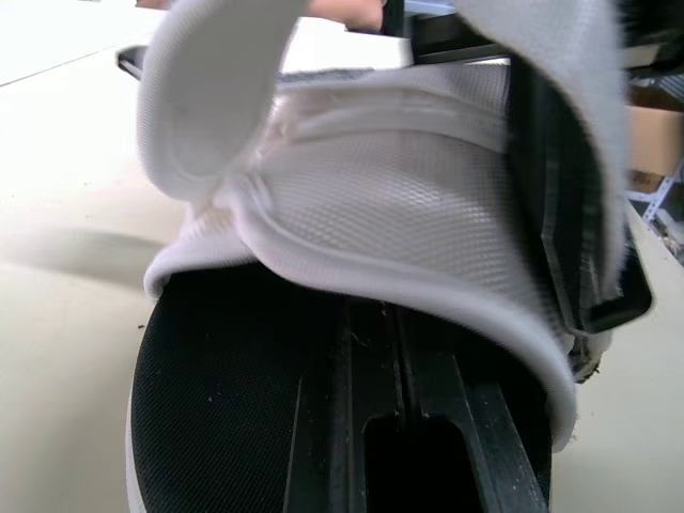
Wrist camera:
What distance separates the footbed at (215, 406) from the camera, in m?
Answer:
0.082 meters.
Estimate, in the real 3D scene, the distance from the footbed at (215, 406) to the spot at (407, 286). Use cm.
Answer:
4.7 centimeters.
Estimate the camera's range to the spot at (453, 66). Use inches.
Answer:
3.6 inches.
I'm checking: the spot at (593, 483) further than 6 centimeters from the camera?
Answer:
Yes.
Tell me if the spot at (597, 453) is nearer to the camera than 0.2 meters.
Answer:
Yes.
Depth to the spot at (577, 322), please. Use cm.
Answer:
7.1 centimeters.
